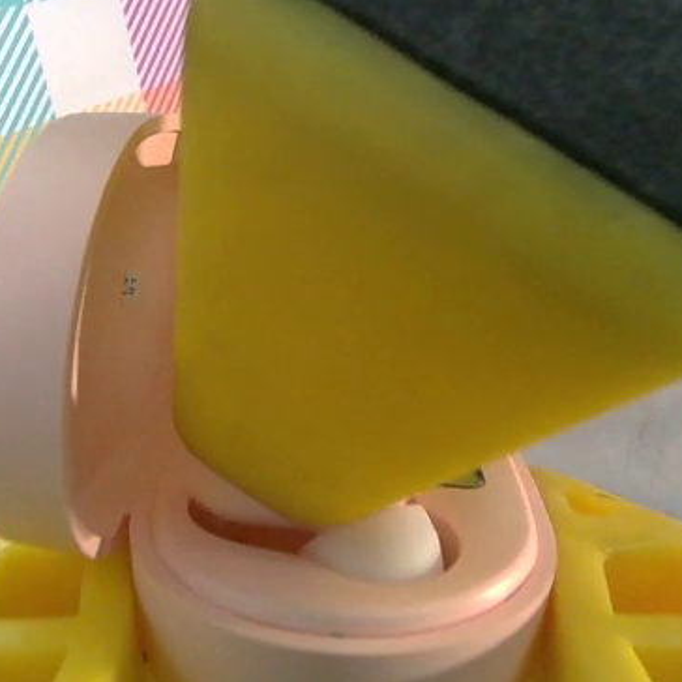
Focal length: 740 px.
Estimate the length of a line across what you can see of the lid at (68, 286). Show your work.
True size ≈ 3.5 cm
Edge pixels: (62, 549), (72, 116)
Size in pixels = √((72 - 62)² + (549 - 116)²) = 433 px
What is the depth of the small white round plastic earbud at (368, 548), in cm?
5.8
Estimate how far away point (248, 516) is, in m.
0.062
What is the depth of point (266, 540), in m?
0.061
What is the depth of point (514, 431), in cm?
4.3
